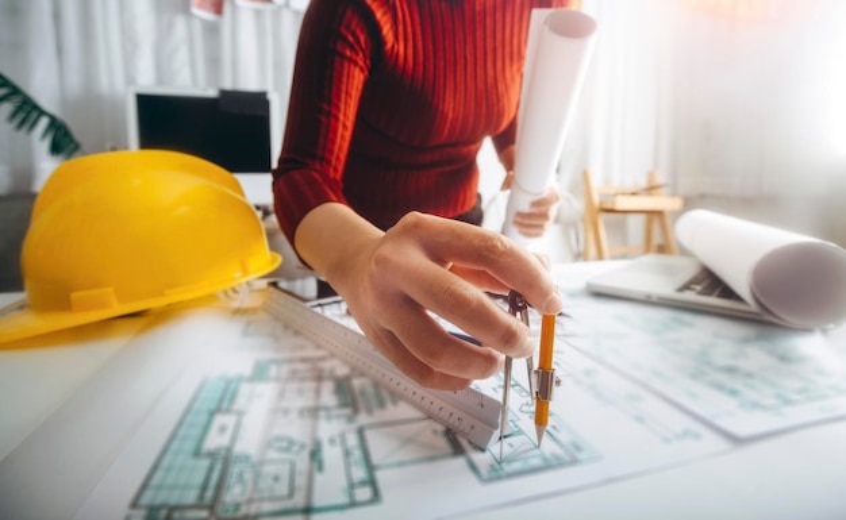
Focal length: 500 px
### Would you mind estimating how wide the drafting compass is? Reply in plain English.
Approximately 1.3 in.

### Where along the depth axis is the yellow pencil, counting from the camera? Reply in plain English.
It's about 12.9 in away.

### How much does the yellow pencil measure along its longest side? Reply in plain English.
Probably 3.4 in.

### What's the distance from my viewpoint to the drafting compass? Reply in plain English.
It's roughly 12.9 in from the lens.

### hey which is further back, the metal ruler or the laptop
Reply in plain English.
The laptop, I'd say.

